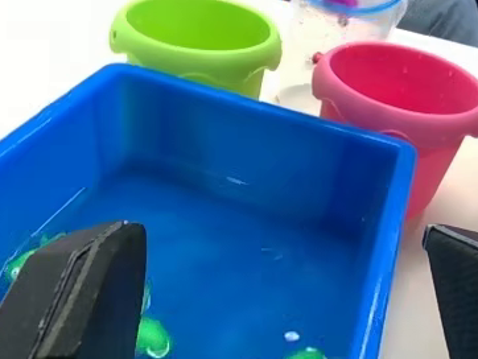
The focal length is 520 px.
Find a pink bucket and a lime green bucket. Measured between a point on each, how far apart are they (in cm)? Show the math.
Pink bucket: at (403, 93), depth ≈ 35.5 cm
Lime green bucket: at (210, 40), depth ≈ 36.7 cm
Difference across the image ≈ 14.0 cm
Depth difference = 36.7 - 35.5 = 1.2 cm
Distance = sqrt(difference across the image^2 + depth difference^2) = sqrt(14.0^2 + 1.2^2) = 14.1 cm
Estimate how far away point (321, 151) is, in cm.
28.3
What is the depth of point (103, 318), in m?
0.068
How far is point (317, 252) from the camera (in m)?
0.293
